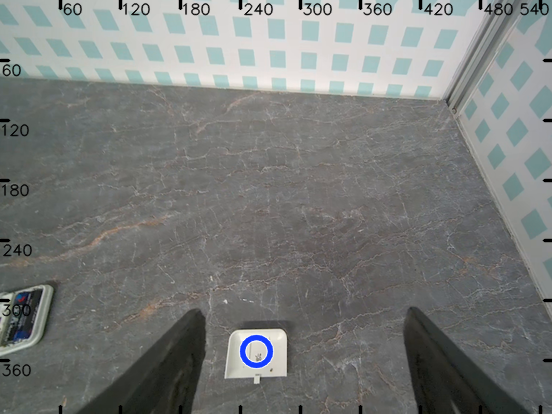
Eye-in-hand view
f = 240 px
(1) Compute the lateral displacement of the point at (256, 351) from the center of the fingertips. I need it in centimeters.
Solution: left by 4.3 centimetres
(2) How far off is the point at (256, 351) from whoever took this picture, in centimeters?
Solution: 22.6 centimetres
